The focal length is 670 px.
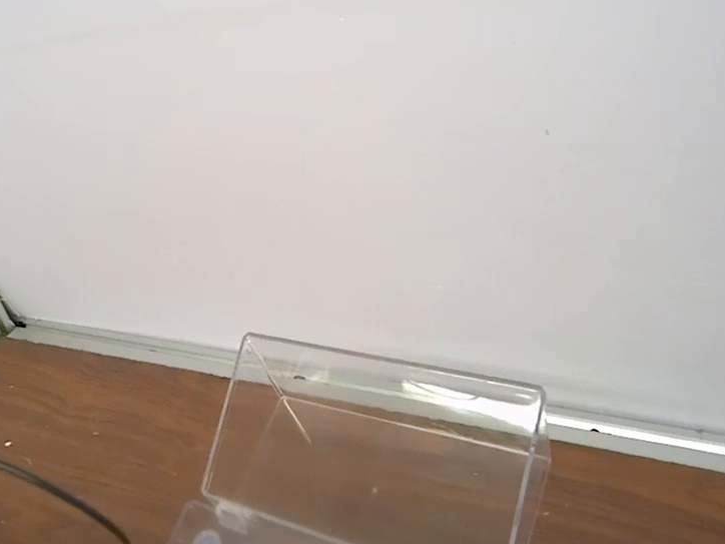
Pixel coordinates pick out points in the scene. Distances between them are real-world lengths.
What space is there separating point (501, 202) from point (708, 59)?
0.13 m

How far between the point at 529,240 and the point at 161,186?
29.8cm

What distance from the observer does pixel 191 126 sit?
525mm

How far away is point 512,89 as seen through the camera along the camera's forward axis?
429 mm

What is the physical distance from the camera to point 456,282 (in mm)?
513

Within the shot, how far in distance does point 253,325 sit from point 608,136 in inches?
12.78

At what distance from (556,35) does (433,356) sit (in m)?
0.24

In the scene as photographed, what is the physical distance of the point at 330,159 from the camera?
49.7 cm

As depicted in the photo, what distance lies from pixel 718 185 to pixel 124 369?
537mm

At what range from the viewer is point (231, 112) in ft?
1.66

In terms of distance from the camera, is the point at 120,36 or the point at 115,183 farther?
the point at 115,183

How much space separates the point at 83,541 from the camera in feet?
1.63

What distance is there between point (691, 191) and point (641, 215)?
2.8 centimetres

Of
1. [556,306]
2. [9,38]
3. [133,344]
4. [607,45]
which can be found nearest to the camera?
[607,45]

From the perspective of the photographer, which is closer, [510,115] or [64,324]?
[510,115]

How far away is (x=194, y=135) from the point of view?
52.9 cm

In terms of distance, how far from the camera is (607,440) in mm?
518

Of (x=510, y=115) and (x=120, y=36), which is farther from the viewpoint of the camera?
(x=120, y=36)

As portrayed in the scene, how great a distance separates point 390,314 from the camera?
55.0 cm

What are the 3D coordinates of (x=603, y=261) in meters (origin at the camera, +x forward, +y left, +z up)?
(0.465, -0.146, 0.002)

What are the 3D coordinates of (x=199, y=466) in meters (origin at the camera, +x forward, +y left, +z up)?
(0.549, 0.138, -0.156)

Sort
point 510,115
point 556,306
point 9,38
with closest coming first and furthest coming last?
point 510,115
point 556,306
point 9,38

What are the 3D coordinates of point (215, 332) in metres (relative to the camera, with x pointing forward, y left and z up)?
(0.642, 0.143, -0.055)
